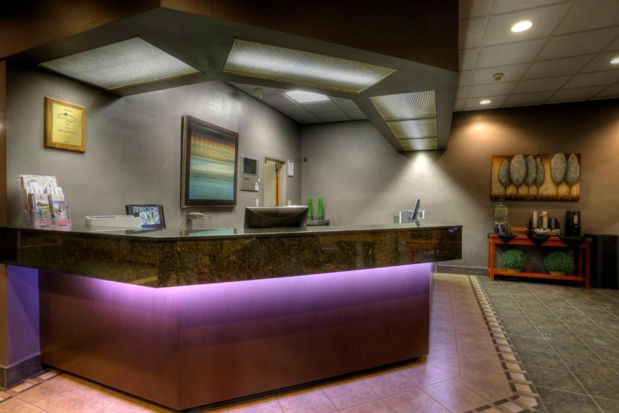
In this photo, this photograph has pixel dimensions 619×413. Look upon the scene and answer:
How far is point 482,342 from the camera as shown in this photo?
10.1ft

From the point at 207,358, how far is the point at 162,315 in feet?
1.26

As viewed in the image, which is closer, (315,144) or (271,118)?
(271,118)

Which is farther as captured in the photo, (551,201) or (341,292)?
(551,201)

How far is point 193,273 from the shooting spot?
1740mm

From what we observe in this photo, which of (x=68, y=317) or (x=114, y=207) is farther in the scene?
(x=114, y=207)

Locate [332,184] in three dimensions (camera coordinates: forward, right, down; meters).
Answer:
(7.25, 0.53, -0.51)

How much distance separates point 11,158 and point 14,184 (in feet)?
0.60

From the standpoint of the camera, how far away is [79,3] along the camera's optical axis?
1970mm

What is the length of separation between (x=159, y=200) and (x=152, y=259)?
2.18 metres

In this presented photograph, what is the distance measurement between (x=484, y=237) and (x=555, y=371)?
3958 millimetres

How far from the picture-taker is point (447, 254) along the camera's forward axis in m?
2.50

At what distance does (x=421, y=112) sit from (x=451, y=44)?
1.58 meters

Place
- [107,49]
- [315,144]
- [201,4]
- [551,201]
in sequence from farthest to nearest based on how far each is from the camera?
[315,144]
[551,201]
[107,49]
[201,4]

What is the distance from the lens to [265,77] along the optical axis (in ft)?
8.92

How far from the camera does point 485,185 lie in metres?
6.14

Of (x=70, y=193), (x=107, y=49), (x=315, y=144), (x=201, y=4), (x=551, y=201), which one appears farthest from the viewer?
(x=315, y=144)

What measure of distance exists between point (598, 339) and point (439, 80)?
298cm

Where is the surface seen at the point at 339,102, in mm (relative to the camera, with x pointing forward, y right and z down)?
(5809, 544, -1890)

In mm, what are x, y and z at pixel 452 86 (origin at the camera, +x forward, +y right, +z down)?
(2881, 1289, -1079)

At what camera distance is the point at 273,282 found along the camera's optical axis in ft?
6.91

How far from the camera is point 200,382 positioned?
196cm

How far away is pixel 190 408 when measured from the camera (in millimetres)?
1955
